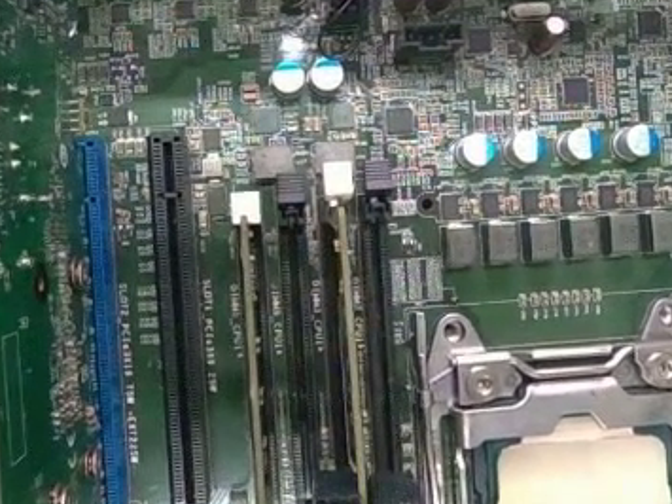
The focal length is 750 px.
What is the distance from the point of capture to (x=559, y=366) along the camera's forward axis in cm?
19.1

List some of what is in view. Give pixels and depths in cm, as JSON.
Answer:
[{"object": "CPU socket", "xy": [576, 493], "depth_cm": 18.8}]

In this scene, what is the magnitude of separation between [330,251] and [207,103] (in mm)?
48

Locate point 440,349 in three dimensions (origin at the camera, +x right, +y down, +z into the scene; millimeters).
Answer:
(26, 24, 190)

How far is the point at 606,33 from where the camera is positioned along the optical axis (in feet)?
0.63

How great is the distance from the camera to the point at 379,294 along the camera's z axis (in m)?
0.19

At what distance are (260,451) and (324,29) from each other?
10.4 cm

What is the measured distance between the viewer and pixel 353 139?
188mm

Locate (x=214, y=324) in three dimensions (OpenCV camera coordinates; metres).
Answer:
(-0.030, 0.018, 0.186)

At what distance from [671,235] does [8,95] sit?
0.16 metres

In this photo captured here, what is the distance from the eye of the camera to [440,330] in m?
0.19

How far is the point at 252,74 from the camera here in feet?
0.61

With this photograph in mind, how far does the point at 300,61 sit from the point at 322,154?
0.03 metres

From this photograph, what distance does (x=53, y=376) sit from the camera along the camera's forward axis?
143 millimetres

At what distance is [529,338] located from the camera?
19.3 centimetres
